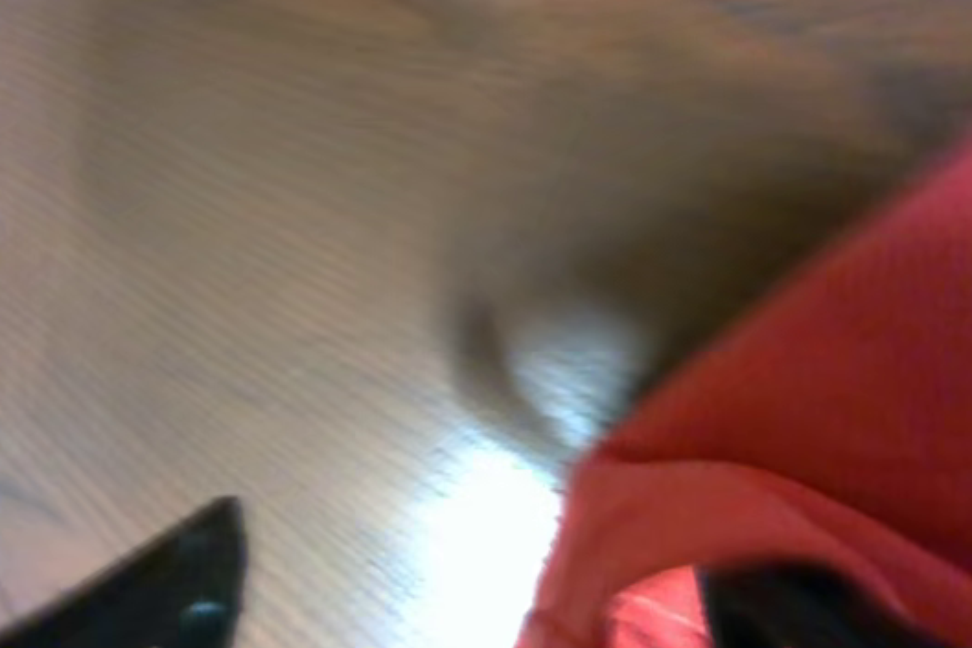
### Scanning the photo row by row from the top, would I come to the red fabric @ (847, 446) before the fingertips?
yes

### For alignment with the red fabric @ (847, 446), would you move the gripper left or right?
right

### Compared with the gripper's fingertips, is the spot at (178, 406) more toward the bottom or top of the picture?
top

